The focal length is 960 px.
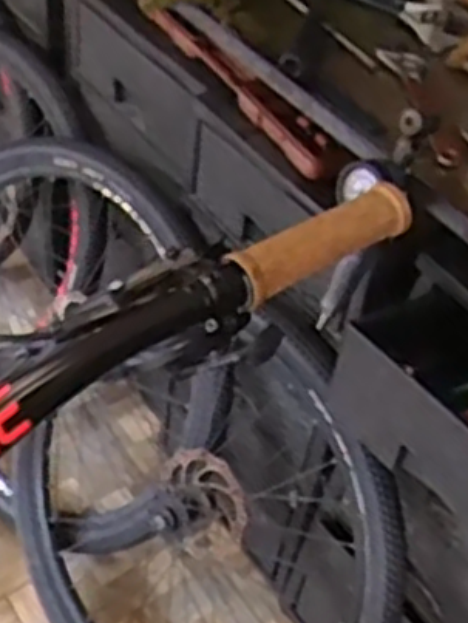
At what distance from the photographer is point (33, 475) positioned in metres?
1.476

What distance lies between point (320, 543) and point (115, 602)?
378mm

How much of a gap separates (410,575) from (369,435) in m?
0.311

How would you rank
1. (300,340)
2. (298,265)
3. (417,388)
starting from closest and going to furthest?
(298,265) < (417,388) < (300,340)

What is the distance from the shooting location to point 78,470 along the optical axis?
161.7cm

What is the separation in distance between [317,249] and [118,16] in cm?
88.7

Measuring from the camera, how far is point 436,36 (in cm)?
119.1

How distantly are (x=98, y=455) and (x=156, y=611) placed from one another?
26.6 centimetres

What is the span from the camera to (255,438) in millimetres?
1455

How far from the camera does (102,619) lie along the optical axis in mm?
1524

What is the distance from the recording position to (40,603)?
152.1 cm

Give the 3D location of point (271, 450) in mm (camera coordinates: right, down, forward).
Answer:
(54, 202, 1437)

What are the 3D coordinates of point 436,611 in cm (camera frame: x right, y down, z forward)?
(25.2, 37.1, 124.6)

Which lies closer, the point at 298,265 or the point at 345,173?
the point at 298,265

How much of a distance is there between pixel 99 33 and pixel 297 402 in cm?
62.9

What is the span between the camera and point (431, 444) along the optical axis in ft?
3.185

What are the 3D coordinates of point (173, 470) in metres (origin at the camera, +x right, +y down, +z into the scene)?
(-0.087, 0.225, 1.400)

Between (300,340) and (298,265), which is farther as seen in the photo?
(300,340)

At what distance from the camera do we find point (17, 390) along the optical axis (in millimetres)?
522

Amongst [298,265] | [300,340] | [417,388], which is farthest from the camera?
[300,340]

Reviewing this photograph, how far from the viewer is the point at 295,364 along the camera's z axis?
118.7cm

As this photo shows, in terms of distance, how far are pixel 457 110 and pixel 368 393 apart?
36.6 centimetres

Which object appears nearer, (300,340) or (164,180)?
(300,340)
